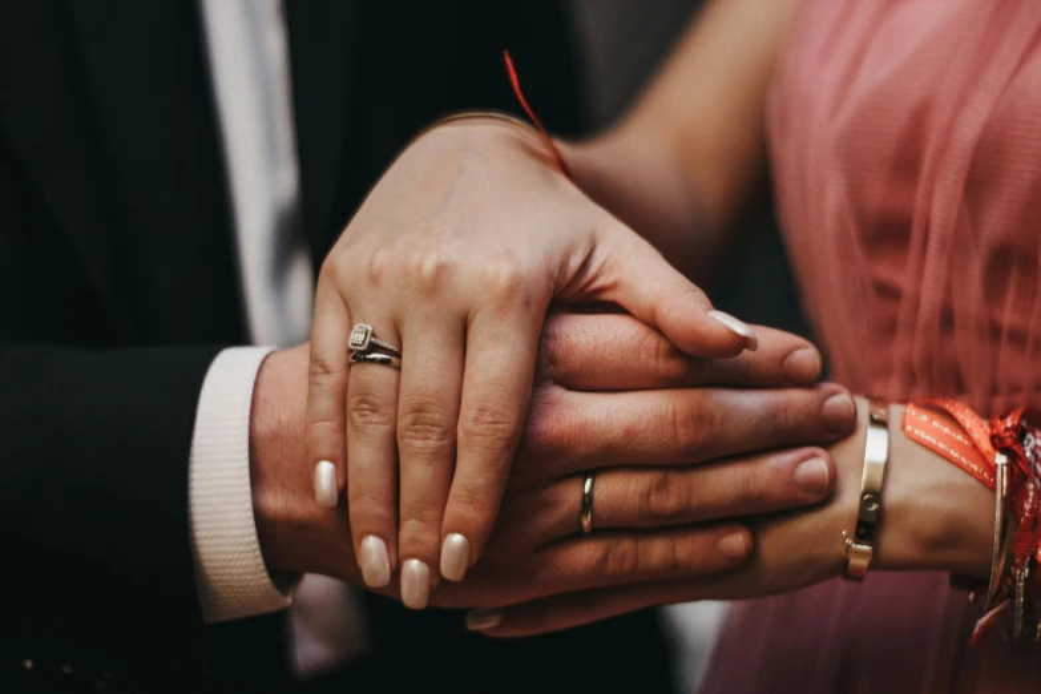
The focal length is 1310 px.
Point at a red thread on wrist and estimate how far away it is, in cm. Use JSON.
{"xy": [533, 116], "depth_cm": 45.1}
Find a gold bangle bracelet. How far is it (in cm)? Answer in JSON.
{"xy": [870, 492], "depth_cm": 41.9}
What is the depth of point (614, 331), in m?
0.42
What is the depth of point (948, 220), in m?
0.43
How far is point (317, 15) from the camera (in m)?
0.57
